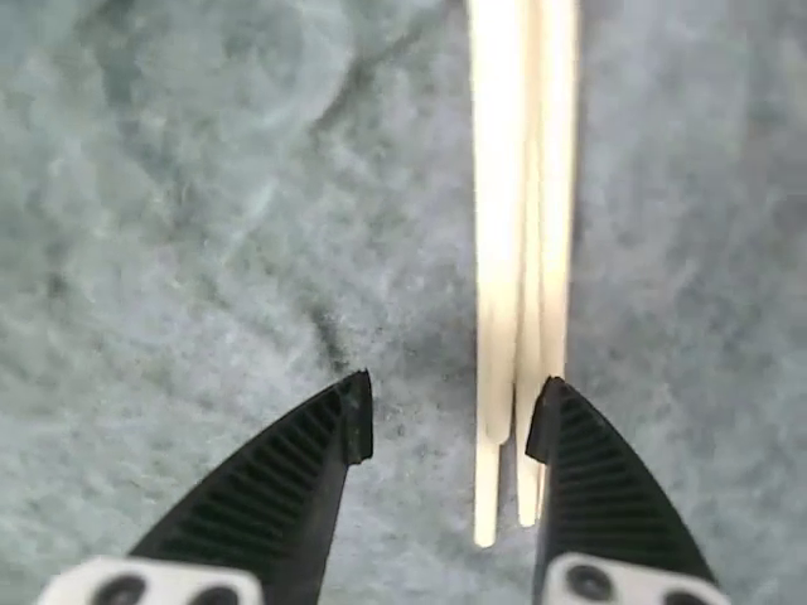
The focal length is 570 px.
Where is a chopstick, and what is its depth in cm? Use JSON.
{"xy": [522, 38], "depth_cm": 9.9}
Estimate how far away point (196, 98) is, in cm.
10.6
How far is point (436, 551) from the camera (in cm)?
15.7
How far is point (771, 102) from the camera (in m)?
0.106
